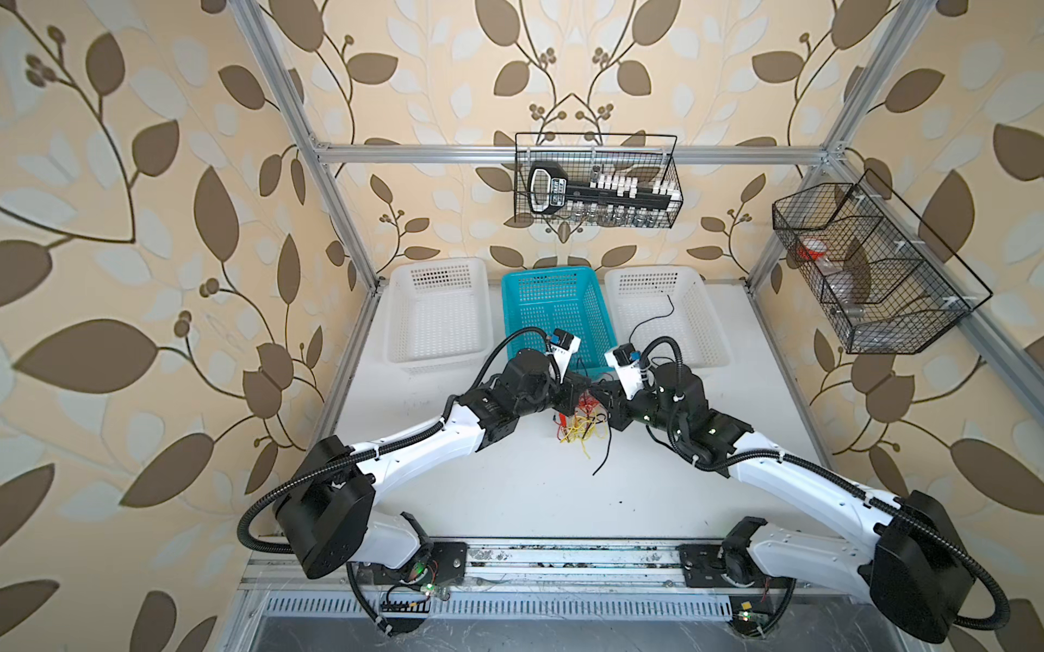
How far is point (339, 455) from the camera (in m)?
0.448
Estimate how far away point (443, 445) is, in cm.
52.2
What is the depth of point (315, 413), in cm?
98.8
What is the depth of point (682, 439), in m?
0.608
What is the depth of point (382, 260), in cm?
121.4
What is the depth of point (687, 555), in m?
0.762
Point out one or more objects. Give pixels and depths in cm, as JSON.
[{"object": "black cable", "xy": [667, 315], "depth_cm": 112.3}]
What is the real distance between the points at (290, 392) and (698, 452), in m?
0.836
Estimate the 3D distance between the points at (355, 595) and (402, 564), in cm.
18.2
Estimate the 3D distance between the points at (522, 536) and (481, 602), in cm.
12.9
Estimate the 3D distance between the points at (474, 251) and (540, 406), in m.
0.640
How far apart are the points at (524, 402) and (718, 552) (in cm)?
48.7
